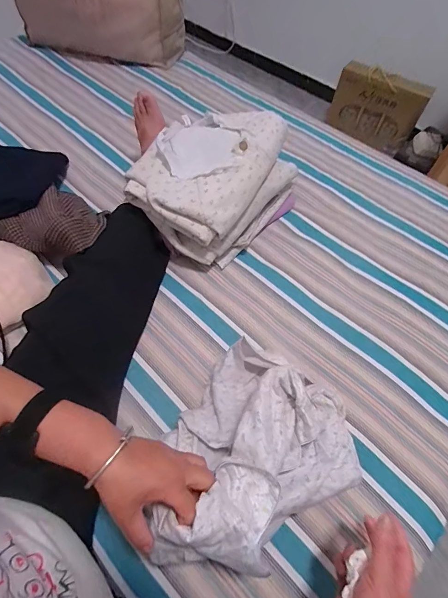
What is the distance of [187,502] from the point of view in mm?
338

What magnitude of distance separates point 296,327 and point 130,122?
2.682ft

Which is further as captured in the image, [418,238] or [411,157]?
[411,157]

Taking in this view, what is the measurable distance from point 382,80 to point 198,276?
6.333 ft

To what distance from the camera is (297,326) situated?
640mm

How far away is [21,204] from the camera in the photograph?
0.673m

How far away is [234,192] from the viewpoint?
0.632 meters

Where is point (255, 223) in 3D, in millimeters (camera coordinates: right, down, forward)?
(68, -165, 730)

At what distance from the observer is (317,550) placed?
17.86 inches

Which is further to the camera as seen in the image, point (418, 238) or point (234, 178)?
point (418, 238)

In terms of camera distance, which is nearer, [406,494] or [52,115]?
[406,494]

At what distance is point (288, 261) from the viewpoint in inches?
28.55

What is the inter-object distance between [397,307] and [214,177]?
44.2cm

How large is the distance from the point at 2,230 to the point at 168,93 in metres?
0.761

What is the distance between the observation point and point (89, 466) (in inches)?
12.64

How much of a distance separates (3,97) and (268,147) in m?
0.999

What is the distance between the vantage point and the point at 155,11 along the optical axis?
3.672ft

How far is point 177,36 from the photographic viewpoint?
122.6cm

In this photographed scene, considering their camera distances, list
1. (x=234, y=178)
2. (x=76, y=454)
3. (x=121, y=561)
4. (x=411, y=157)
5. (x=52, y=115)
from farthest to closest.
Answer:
(x=411, y=157) > (x=52, y=115) > (x=234, y=178) > (x=121, y=561) > (x=76, y=454)

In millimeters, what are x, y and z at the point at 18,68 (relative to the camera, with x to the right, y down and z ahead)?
(-805, -900, 1299)

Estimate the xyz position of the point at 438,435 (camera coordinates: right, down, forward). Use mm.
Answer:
(350, 223, 550)

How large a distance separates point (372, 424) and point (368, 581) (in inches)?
9.52

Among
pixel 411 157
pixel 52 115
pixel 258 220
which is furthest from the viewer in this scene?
pixel 411 157
